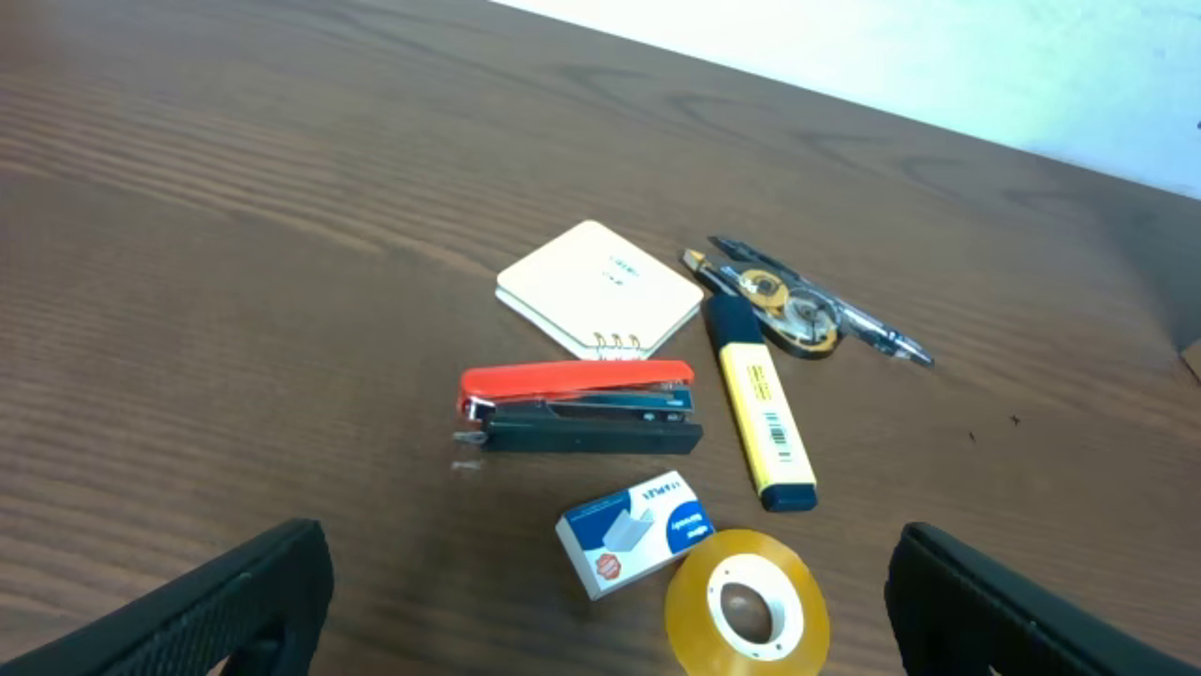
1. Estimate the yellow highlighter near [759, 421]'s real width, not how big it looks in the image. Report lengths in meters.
0.026
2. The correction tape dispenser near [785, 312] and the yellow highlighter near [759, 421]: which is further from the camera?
correction tape dispenser
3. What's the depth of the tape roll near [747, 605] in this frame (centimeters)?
21.8
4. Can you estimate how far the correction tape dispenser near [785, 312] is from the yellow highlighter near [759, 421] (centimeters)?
8.4
